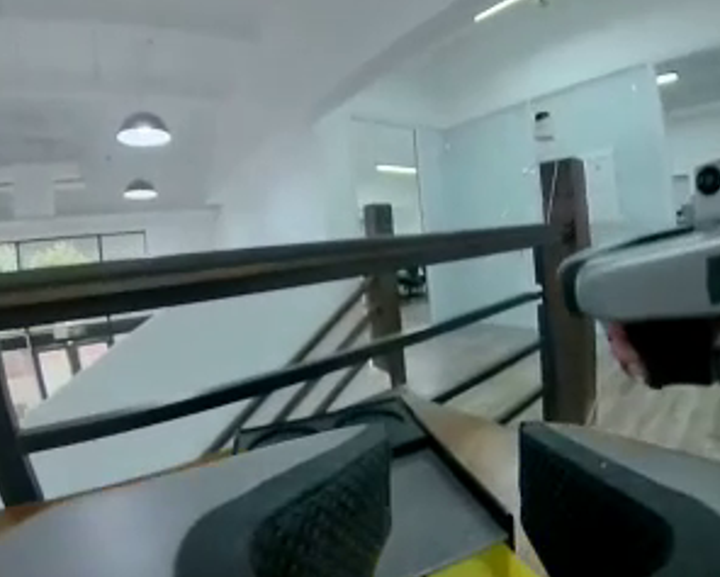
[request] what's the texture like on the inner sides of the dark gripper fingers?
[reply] they have a bumpy, textured grid-like pattern.
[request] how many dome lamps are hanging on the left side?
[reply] two lamps
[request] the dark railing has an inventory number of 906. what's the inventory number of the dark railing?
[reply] the railing's inventory number is 906.
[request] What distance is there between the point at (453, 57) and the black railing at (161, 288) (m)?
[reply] 5.47 metres
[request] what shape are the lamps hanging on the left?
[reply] they're dome shaped, like upside-down bowls.
